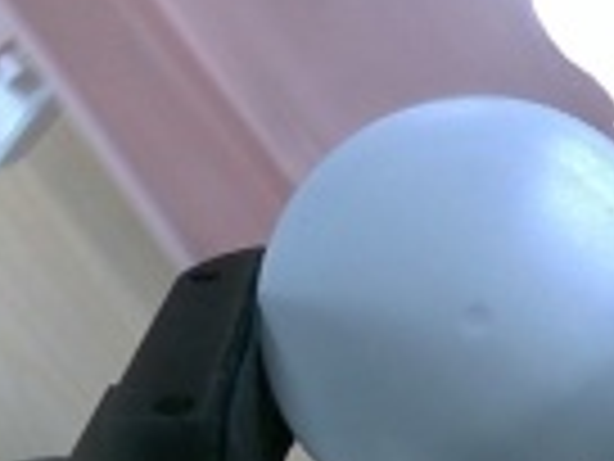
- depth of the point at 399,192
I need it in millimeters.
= 89
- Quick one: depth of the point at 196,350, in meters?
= 0.083
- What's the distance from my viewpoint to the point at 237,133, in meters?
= 0.295
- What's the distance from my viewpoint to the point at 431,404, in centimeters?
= 8.7
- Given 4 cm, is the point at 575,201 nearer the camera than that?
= Nope.
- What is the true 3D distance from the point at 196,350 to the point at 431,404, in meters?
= 0.022
